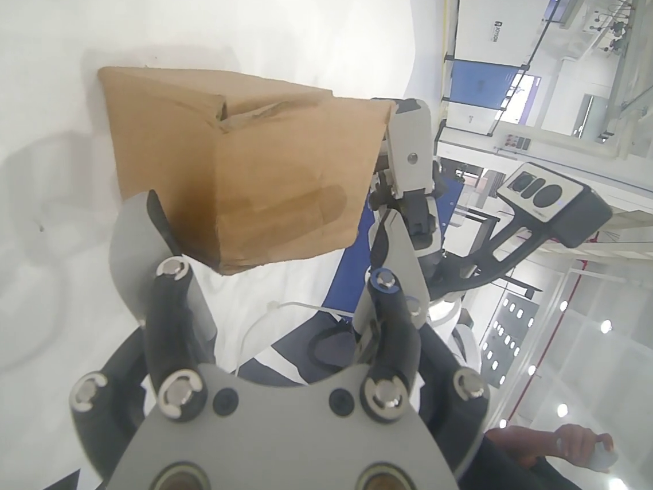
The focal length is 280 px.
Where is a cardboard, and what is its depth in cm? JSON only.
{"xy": [259, 171], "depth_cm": 9.7}
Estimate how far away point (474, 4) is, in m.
3.01
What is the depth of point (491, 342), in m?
5.50
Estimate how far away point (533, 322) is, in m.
5.18
